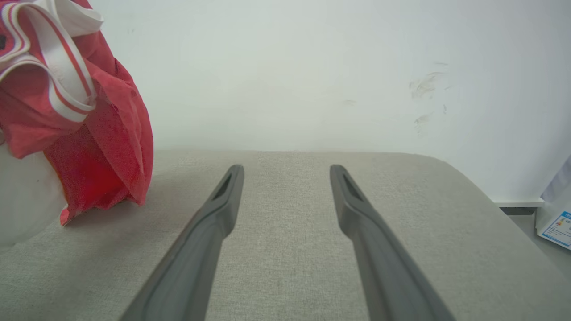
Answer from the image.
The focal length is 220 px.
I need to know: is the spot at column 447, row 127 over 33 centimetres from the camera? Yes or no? yes
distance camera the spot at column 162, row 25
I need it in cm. Around 50.7 centimetres.
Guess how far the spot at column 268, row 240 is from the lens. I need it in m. The depth is 0.276 metres.
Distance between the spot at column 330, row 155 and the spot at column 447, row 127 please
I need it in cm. Just about 38.4 centimetres.
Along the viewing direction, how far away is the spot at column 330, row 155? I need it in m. 0.469 metres from the camera.
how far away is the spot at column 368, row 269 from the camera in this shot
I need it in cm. The camera is 6.5 centimetres from the spot at column 368, row 269.
